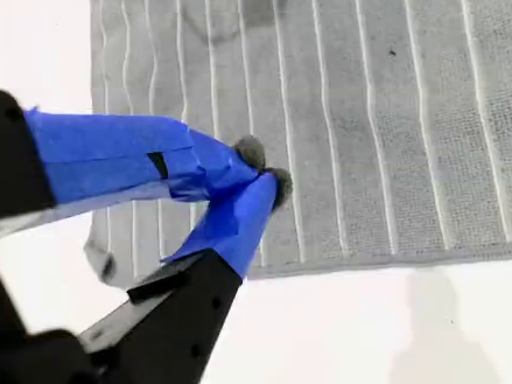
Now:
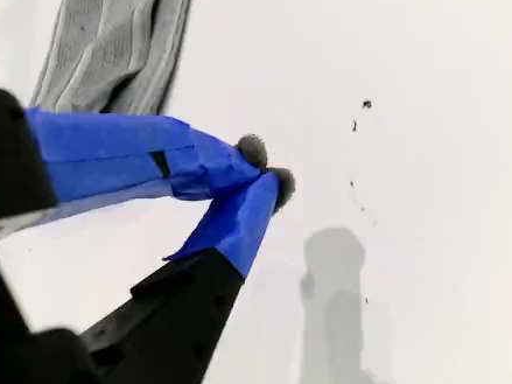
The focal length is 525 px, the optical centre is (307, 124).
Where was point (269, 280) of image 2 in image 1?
[364, 308]
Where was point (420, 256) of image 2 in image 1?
[485, 296]
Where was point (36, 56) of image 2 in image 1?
[56, 76]
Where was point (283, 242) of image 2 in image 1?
[371, 279]
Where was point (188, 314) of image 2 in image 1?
on the gripper
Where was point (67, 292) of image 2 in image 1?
hidden
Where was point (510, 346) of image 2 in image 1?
out of view
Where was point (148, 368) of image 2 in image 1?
on the gripper
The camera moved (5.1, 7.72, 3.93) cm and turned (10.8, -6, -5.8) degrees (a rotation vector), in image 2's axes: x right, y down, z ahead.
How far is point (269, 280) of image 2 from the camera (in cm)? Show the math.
Match in image 1: (364, 308)
Lens distortion: small
Without the rotation = (364, 308) rotated by (-10.8, 6, 5.8) degrees = (402, 441)
Disparity in y = 441 - 280 = 161 px
Pixels from centre = 441 - 124 = 317 px
Depth = (focal length * move down - pixels from centre * move ahead) / disparity = (525 * 7.72 - 317 * 3.93) / 161 = (4053 - 1245.81) / 161 = 2807.19 / 161 = 17.4 cm
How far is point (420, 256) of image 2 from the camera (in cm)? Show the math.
Match in image 1: (485, 296)
Lens distortion: small
Without the rotation = (485, 296) rotated by (-10.8, 6, 5.8) degrees = (542, 448)
Disparity in y = 448 - 256 = 192 px
Pixels from centre = 448 - 124 = 324 px
Depth = (focal length * move down - pixels from centre * move ahead) / disparity = (525 * 7.72 - 324 * 3.93) / 192 = (4053 - 1273.32) / 192 = 2779.68 / 192 = 14.5 cm
